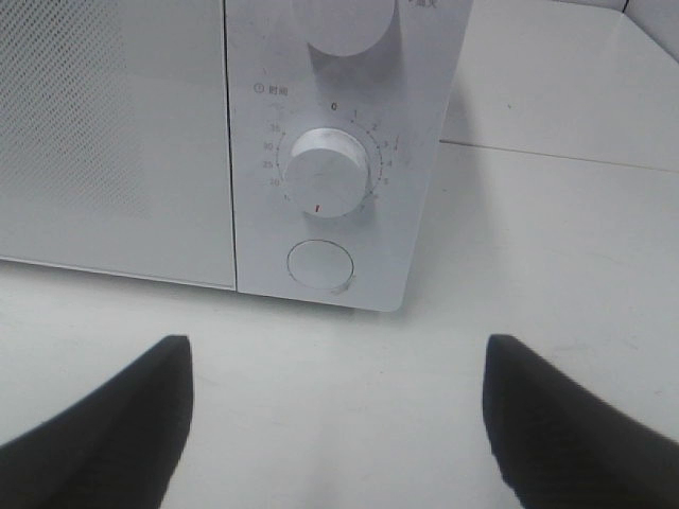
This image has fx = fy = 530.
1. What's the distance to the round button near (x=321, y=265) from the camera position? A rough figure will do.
About 11 in
